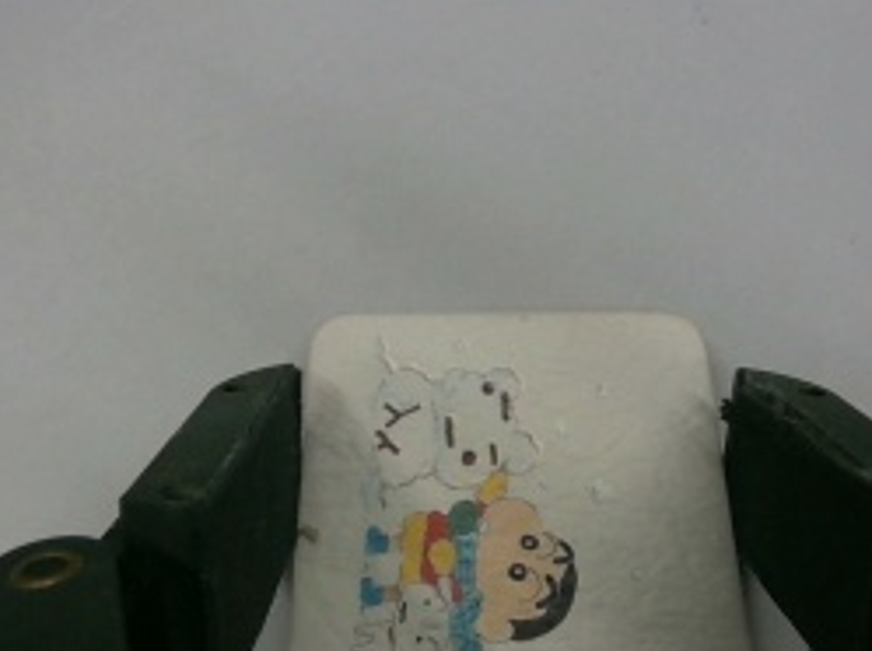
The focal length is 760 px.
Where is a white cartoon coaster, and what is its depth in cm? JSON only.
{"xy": [516, 593], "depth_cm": 9.2}
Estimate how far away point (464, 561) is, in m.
0.089
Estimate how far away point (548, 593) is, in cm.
8.8
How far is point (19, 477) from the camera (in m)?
0.110
